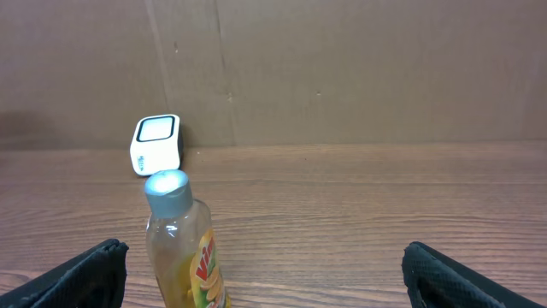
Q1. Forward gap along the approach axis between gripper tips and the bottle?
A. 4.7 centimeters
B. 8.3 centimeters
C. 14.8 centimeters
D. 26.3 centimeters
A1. B.

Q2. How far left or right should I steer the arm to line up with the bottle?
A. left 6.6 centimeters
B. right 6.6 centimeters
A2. A.

